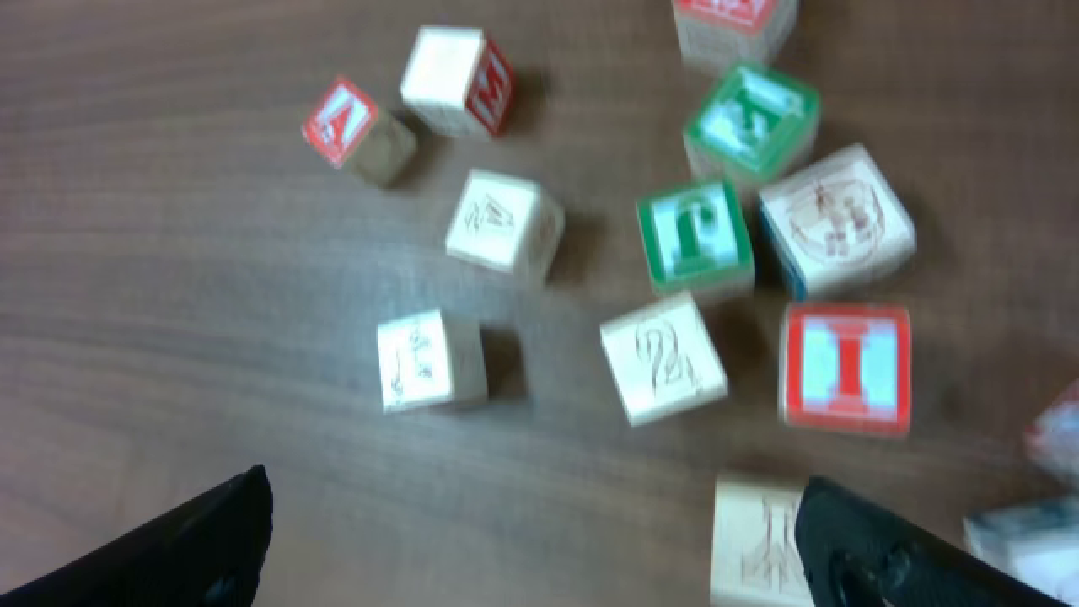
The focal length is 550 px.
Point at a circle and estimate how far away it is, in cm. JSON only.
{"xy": [838, 221], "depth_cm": 15.2}
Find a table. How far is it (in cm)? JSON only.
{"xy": [204, 253], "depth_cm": 28.8}
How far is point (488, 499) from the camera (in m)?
0.21
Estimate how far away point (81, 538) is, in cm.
28.1
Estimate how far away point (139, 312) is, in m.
0.30
